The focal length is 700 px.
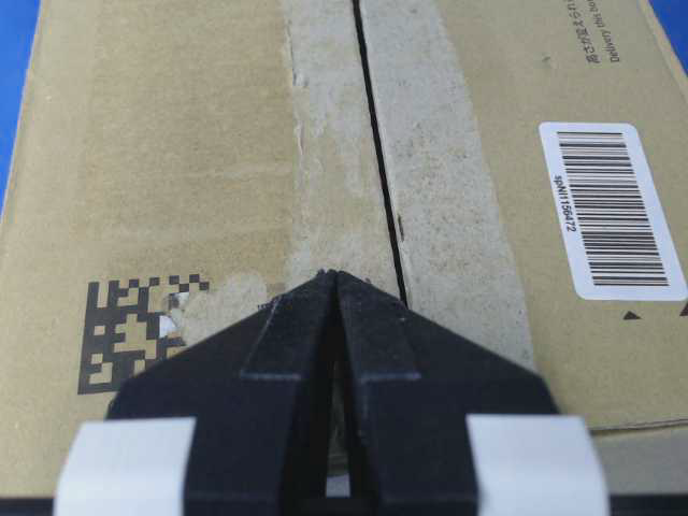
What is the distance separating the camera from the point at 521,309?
0.135 m

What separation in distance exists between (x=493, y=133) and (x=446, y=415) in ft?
0.296

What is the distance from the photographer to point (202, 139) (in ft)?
0.512

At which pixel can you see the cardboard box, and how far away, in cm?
(162, 161), 15.3 cm

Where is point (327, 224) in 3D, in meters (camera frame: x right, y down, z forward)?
(-0.003, -0.009, 0.144)

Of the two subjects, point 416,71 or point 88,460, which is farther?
point 416,71

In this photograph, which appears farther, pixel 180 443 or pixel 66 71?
pixel 66 71

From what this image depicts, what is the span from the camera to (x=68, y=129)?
0.159 meters

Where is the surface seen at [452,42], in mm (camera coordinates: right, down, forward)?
(27, -55, 171)

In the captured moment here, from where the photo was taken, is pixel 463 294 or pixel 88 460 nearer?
pixel 88 460

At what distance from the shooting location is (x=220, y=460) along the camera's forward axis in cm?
7.8

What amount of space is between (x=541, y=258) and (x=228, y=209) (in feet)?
0.213

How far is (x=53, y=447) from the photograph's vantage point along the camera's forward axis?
0.402ft

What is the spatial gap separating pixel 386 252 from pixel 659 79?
3.17 inches

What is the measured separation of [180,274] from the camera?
0.457ft

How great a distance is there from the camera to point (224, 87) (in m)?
0.163

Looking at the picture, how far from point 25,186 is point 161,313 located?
4.6 centimetres

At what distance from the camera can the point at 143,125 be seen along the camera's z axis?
6.25 inches
